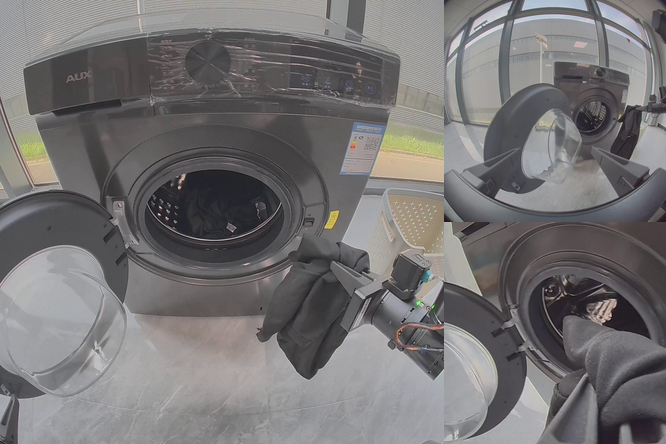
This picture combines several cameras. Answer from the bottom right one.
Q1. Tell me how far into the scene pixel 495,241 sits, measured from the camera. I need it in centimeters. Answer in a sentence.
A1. The camera sees pixel 495,241 at a depth of 35.3 centimeters.

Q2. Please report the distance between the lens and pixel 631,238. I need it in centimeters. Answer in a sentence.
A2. The camera is separated from pixel 631,238 by 20.3 centimeters.

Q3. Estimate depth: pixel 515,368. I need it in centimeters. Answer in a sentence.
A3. The camera sees pixel 515,368 at a depth of 51.5 centimeters.

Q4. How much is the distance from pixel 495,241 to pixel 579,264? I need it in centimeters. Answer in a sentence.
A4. A string stretched from pixel 495,241 to pixel 579,264 would measure 19.8 centimeters.

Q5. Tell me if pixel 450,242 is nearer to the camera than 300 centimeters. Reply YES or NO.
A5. YES

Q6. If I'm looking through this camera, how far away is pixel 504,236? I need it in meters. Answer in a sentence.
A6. The camera is separated from pixel 504,236 by 0.328 meters.

